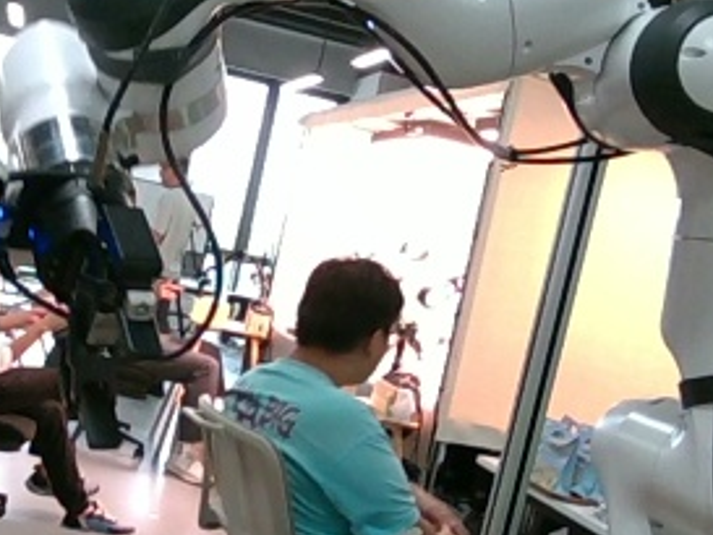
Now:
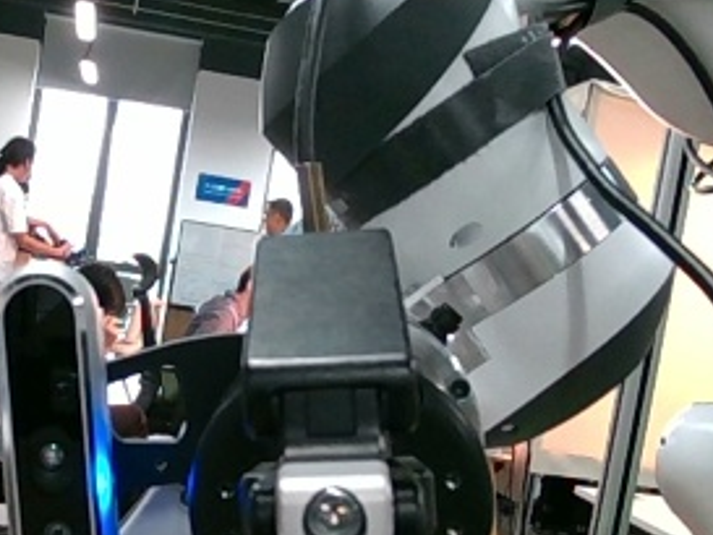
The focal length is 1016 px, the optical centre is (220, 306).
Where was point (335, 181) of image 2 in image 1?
moved
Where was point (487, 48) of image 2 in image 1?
moved
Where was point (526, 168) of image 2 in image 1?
moved
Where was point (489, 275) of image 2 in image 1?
moved
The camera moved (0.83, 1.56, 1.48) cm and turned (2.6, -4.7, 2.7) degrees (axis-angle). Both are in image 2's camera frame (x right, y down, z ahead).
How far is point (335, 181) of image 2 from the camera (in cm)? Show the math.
Same point in image 1: it moved, so can't triangulate
Estimated depth ≈ 36.8 cm
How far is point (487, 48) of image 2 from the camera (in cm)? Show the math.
Same point in image 1: it moved, so can't triangulate
Estimated depth ≈ 36.6 cm
